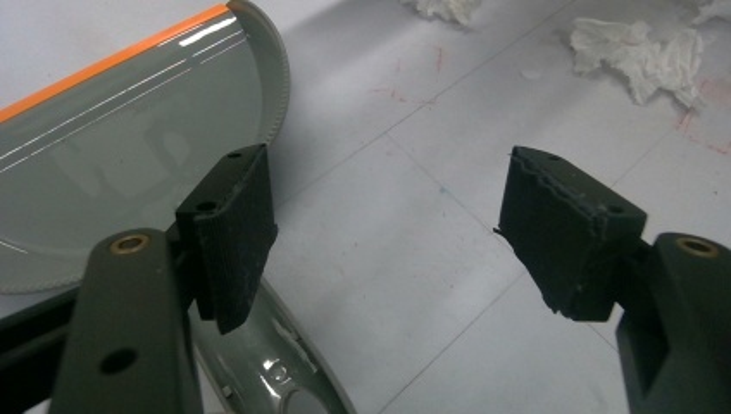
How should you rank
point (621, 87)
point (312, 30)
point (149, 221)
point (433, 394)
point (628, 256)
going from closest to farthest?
point (628, 256) < point (433, 394) < point (149, 221) < point (621, 87) < point (312, 30)

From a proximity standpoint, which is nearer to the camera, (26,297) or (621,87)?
(26,297)

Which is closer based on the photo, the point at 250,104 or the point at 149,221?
the point at 149,221

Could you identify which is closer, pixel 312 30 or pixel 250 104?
pixel 250 104

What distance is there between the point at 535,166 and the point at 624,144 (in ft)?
0.41

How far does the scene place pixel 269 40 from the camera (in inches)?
7.88

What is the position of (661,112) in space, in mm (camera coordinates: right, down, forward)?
(152, -49, 191)

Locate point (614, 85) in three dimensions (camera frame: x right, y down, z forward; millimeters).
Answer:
(134, -66, 200)

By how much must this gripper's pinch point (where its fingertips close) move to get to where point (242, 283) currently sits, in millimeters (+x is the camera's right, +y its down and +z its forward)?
(-32, 22, -24)

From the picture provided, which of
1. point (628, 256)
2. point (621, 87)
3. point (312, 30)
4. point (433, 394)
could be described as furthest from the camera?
point (312, 30)

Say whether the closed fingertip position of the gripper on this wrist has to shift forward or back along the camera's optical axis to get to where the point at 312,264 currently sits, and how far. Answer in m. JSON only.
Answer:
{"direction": "forward", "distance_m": 0.055}

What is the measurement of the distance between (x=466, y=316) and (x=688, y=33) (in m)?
0.20

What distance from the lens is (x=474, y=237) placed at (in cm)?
16.6

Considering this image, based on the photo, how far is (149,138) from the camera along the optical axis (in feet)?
0.64

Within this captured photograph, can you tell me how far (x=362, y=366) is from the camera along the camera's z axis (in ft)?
0.47

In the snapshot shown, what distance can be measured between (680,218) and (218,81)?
0.24m

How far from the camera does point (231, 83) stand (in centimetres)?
20.8

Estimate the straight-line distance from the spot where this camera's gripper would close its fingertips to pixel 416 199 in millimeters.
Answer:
70

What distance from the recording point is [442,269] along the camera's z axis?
6.28 inches

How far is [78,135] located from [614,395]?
0.27m

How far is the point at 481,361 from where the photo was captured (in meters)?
0.14

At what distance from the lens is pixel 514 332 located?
147 mm

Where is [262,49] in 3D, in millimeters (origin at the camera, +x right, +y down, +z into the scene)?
(-58, -89, 209)

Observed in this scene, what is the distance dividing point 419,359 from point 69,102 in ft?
0.73

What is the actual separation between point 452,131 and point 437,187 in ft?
0.11

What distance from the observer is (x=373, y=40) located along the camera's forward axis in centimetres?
22.1

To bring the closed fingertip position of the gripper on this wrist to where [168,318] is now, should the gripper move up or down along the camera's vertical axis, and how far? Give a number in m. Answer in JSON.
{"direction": "down", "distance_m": 0.022}
